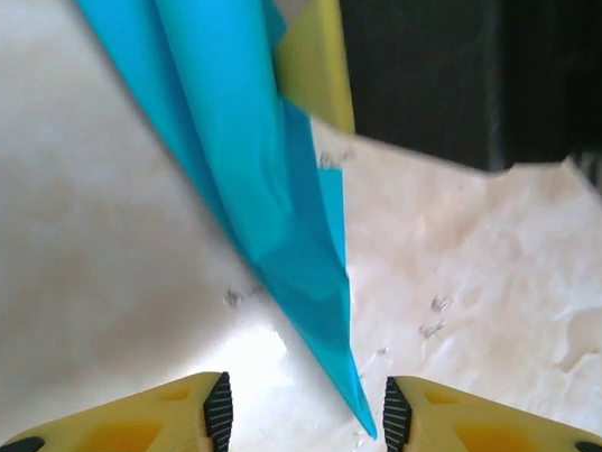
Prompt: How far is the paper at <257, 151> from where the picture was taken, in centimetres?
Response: It's 11.9 cm away.

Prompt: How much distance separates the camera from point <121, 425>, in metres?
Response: Its depth is about 0.070 m.

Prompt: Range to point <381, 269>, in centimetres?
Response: Roughly 15.7 cm.

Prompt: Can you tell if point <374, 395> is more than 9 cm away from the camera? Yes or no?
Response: Yes

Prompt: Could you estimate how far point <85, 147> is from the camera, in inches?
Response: It's 4.5 in away.

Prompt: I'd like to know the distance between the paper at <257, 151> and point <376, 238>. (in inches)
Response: 2.3 in or so.

